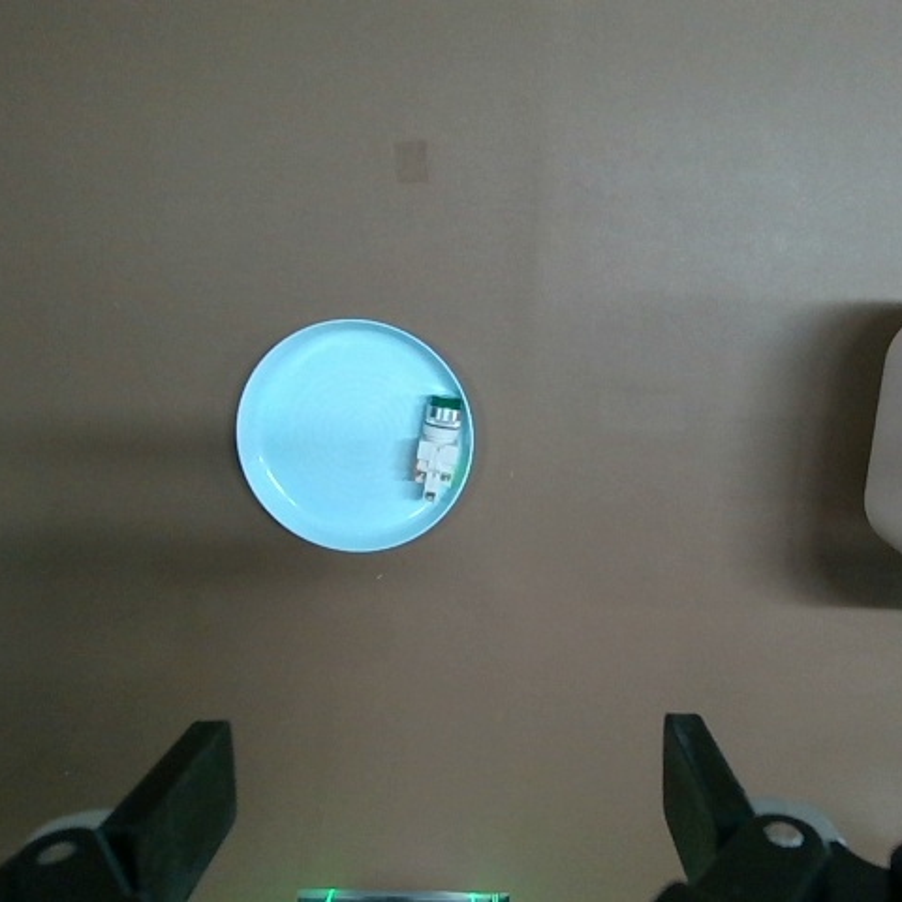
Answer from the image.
you're the gripper. is the light blue plate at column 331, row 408 less than 30 cm from your fingertips? (Y/N) Answer: N
